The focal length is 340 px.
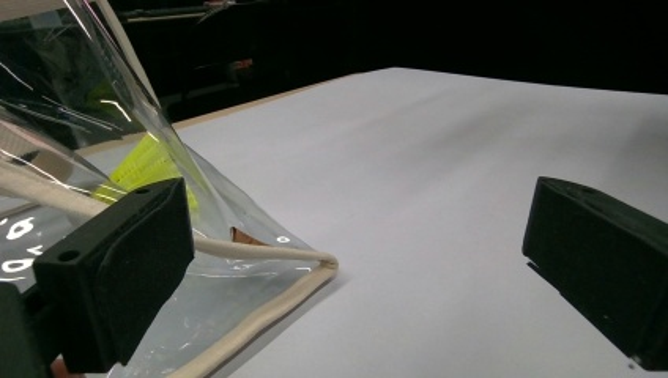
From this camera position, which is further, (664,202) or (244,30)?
(244,30)

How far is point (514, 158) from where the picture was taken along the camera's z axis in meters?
0.329

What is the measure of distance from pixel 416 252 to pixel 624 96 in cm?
49.7

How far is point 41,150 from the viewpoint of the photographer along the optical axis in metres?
0.190

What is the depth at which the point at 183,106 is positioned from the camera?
3.934 ft

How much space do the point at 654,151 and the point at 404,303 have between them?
1.073 feet

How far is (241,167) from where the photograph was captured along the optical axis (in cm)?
33.2

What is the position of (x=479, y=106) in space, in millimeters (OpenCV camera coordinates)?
(204, -116, 478)

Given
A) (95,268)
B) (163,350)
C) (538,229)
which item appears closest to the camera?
(95,268)

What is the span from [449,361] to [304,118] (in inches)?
14.01

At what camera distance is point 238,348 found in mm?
155

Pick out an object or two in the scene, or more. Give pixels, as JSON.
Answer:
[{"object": "shuttlecock", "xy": [145, 161]}]

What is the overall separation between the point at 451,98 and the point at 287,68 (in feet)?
2.720

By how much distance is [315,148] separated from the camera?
36.4cm

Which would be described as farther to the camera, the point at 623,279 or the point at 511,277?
the point at 511,277

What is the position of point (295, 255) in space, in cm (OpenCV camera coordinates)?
(-2.0, 3.5, 18.1)

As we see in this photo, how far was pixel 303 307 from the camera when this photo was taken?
0.180m

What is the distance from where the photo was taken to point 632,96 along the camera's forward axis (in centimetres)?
49.3
